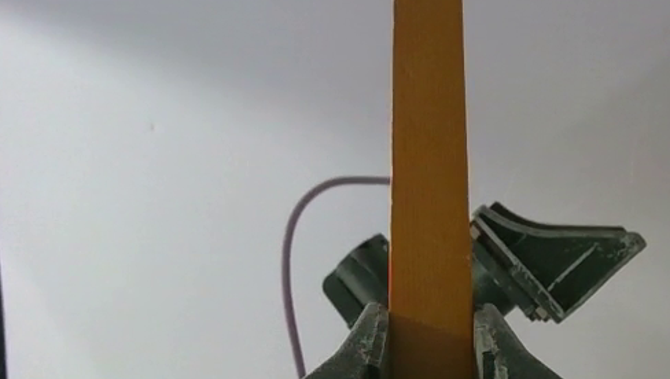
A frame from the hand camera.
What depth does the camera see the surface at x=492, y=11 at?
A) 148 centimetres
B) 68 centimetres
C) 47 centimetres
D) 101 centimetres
B) 68 centimetres
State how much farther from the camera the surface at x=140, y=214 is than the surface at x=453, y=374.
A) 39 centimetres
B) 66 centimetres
B) 66 centimetres
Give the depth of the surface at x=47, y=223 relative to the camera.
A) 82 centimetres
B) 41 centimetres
A) 82 centimetres
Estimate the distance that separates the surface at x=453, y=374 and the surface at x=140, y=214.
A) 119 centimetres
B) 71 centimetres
B) 71 centimetres
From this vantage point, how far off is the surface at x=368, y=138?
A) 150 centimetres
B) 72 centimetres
B) 72 centimetres
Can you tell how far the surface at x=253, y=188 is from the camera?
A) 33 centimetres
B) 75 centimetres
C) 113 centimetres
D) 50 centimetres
B) 75 centimetres
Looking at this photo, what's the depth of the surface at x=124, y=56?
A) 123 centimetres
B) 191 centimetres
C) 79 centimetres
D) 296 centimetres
C) 79 centimetres
